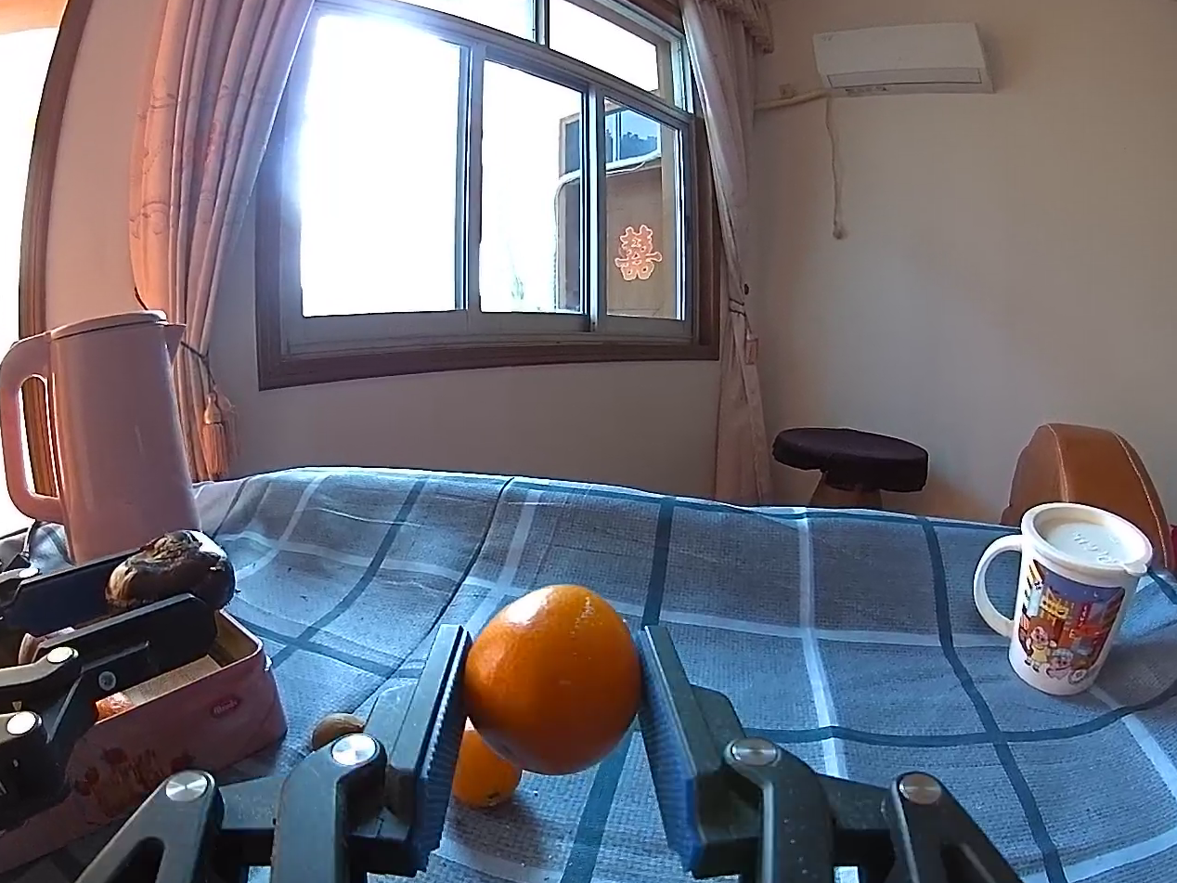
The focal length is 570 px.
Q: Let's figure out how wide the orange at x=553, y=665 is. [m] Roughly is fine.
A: I'd say 0.03 meters.
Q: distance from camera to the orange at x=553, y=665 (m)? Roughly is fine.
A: Around 0.10 meters.
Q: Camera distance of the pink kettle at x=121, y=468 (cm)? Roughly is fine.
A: Estimated at 38 centimeters.
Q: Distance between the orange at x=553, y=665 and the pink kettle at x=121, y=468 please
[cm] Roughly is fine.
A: Around 46 centimeters.
